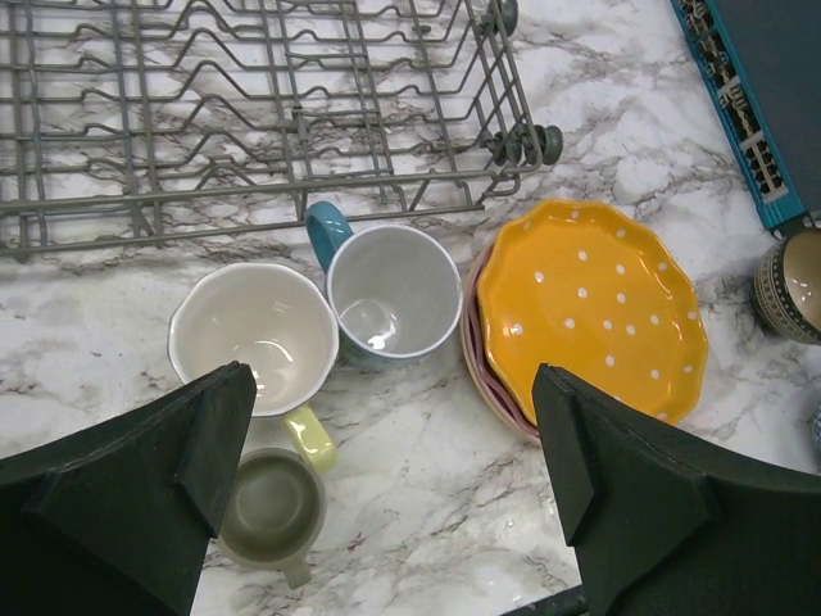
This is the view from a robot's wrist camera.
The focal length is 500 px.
Query: Toward the pale yellow glazed mug seen at 258,315: must the round blue ceramic mug seen at 391,281 shift left or right in the frame?
Result: Left
Query: Compared to the orange dotted plate seen at 585,294, does the round blue ceramic mug seen at 391,281 lie to the left or the right in this wrist-camera image?
Result: Left
